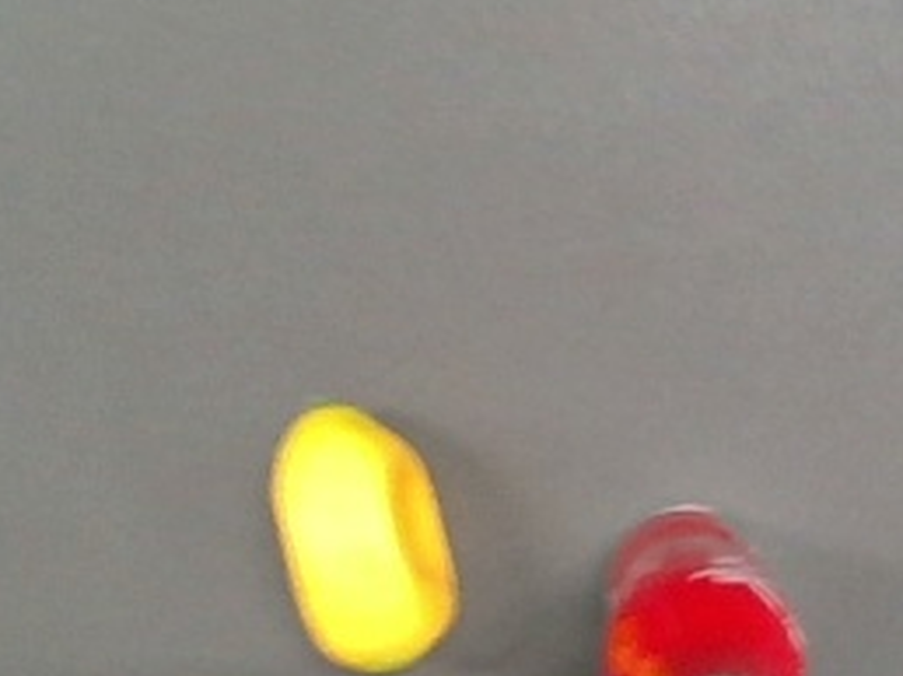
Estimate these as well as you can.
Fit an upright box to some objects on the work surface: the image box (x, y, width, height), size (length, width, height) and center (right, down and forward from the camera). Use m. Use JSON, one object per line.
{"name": "yellow oval object", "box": [270, 406, 188, 266], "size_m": [0.079, 0.044, 0.051], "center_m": [-0.025, 0.059, 0.418]}

